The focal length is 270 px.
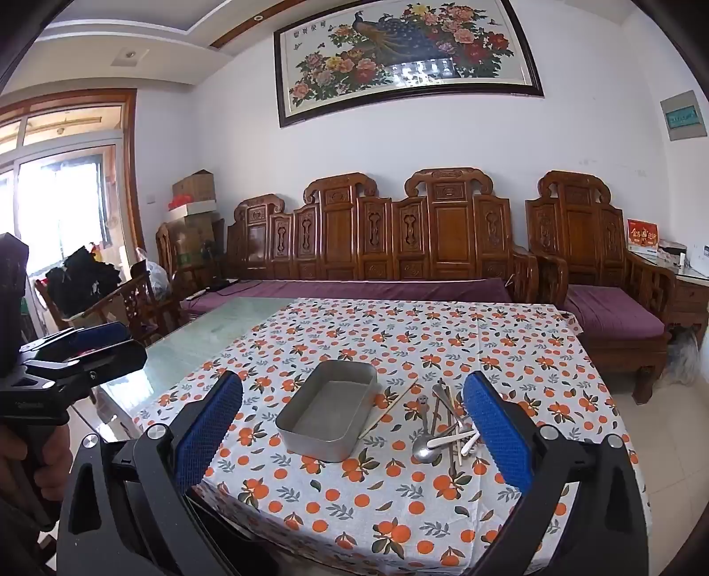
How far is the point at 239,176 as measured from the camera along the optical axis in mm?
2001

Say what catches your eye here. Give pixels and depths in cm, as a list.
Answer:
- single pale chopstick (390, 408): 46.7 cm
- metal spoon (422, 449): 36.2 cm

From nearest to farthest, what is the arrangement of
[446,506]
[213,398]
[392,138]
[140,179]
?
1. [213,398]
2. [446,506]
3. [392,138]
4. [140,179]

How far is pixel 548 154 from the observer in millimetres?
1131

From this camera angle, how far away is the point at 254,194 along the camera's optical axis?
2000 millimetres

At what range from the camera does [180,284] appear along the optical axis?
176.7cm

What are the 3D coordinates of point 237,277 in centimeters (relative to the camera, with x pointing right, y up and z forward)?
(-96.5, 18.0, 213.8)

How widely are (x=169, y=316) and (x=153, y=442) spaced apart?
2.26m

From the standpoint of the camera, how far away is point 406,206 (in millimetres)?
1545

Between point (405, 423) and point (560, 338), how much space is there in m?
0.50

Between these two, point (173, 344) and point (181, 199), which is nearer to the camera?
point (173, 344)

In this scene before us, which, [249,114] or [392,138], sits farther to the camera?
[249,114]

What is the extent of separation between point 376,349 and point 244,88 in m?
2.39

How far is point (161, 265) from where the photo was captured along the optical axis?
6.363 feet

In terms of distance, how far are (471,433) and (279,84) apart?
2329mm

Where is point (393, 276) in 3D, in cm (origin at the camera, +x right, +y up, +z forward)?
(24.2, 13.4, 161.9)

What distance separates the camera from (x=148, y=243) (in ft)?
6.19

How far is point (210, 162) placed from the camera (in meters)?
2.07
